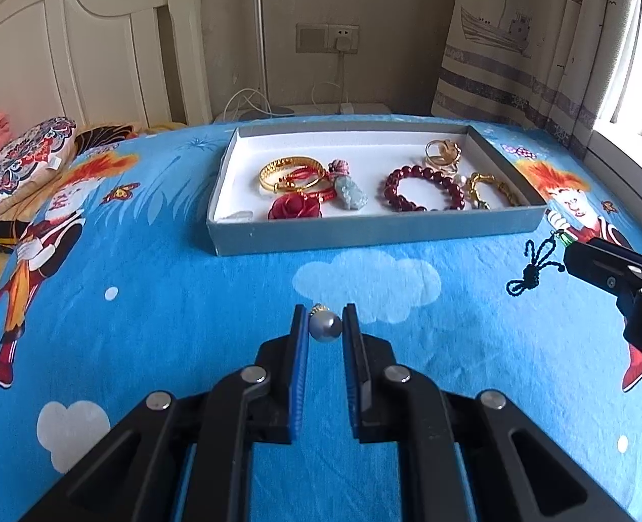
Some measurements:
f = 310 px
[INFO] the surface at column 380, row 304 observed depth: 20 cm
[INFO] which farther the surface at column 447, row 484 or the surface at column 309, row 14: the surface at column 309, row 14
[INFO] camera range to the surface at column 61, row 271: 21 cm
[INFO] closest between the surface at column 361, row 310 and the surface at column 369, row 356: the surface at column 369, row 356
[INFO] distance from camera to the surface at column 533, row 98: 47 cm
